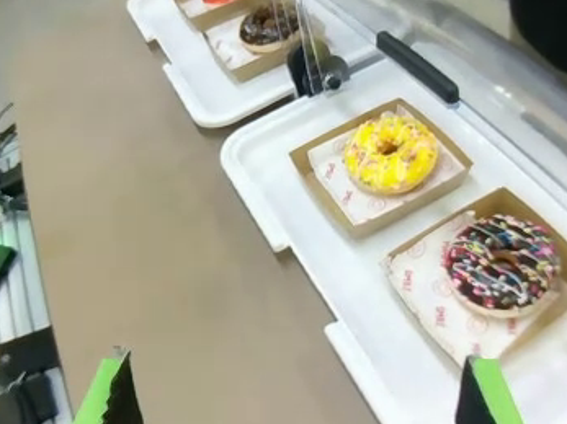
Looking at this photo, what's the depth of the sprinkled donut located at (x=504, y=263)? In cm, please.
=> 45.7 cm.
What distance is point (x=556, y=382) from the camera at? In cm, please.
=> 40.9 cm.
Please identify which of point (x=87, y=258) and point (x=419, y=372) is nearest the camera.
=> Point (x=419, y=372).
Give the depth of point (x=107, y=49) relative to the camera. In cm, please.
=> 92.3 cm.
How far into the scene is point (x=296, y=209), counting from the camera? In cm, please.
=> 59.5 cm.
depth of point (x=164, y=225)
In cm, please.
=> 63.7 cm.
Estimate the distance from the camera to point (x=196, y=292). In cm, please.
=> 57.0 cm.
Give the 3D distance separating point (x=107, y=49) and the sprinkled donut located at (x=504, y=263). In cm, please.
=> 73.0 cm.
